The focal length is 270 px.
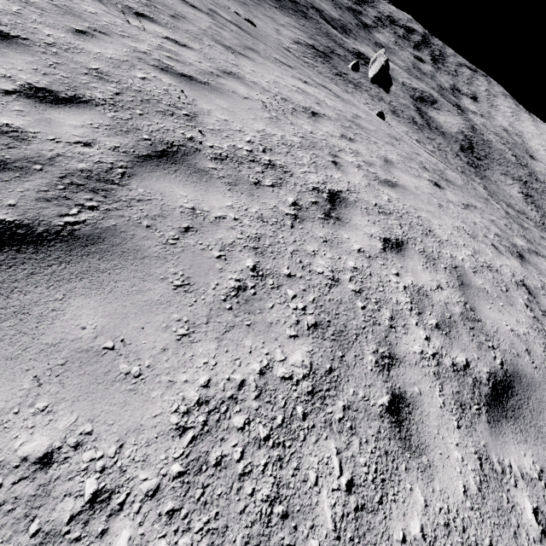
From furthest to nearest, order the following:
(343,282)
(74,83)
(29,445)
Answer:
(74,83), (343,282), (29,445)

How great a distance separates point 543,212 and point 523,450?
89470 millimetres

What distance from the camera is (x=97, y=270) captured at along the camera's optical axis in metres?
1.72

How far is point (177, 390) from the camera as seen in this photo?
4.83ft

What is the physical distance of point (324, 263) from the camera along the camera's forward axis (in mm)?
2762

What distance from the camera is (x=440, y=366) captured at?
2.47 m

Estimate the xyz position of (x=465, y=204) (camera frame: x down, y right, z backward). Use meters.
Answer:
(-2.00, 5.61, -7.96)

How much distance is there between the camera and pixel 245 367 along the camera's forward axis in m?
1.71

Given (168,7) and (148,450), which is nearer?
(148,450)

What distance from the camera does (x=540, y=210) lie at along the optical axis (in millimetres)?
65188

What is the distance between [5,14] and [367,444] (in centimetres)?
564

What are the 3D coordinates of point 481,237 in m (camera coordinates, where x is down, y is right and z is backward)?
(-0.77, 4.55, -5.96)

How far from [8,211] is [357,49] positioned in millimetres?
97981

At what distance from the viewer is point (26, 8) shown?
137 inches

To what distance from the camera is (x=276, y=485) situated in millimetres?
1377

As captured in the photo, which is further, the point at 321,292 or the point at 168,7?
the point at 168,7

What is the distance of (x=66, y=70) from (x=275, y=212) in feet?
9.05

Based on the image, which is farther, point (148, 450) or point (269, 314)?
point (269, 314)

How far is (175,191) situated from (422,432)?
277cm

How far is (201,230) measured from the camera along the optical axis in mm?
2316

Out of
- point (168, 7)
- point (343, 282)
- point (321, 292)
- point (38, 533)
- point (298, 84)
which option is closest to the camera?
point (38, 533)

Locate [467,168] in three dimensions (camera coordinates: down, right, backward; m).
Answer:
(-19.85, 36.86, -51.84)

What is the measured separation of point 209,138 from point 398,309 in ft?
9.77
